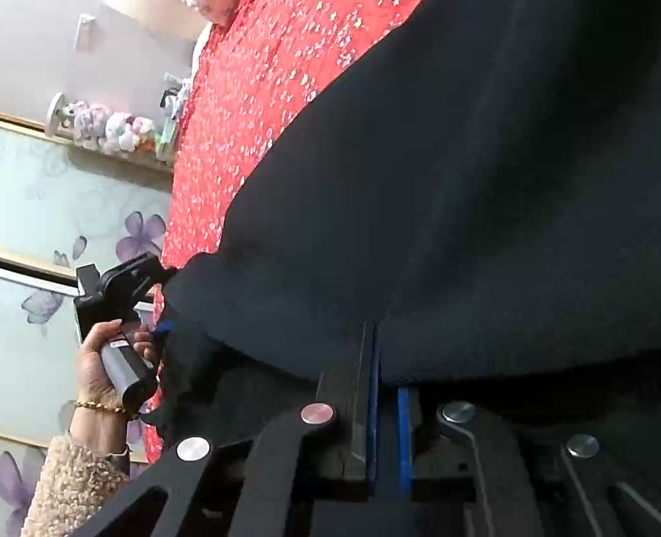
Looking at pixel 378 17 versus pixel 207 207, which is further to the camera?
pixel 207 207

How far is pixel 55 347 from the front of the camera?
144.8cm

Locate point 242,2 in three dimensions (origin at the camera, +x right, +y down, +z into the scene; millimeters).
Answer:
(-242, -639, 809)

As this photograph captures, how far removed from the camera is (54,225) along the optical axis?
168.0cm

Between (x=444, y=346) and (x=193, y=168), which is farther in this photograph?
(x=193, y=168)

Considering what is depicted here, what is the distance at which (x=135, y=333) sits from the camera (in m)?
0.405

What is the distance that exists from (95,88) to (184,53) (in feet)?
1.880

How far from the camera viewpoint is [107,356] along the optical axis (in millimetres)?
349

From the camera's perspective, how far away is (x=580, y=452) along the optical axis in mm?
60

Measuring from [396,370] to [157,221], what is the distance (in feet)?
7.178

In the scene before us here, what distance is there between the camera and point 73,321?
1.555m

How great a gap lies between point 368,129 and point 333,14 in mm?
175

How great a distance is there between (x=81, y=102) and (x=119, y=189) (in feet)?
1.784

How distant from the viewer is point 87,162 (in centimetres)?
194.4

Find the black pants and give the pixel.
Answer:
(583, 170)

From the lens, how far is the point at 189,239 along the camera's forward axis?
1.988ft

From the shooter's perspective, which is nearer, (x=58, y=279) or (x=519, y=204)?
(x=519, y=204)

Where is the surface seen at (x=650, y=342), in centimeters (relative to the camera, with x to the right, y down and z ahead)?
(6.8, 1.8, 6.5)
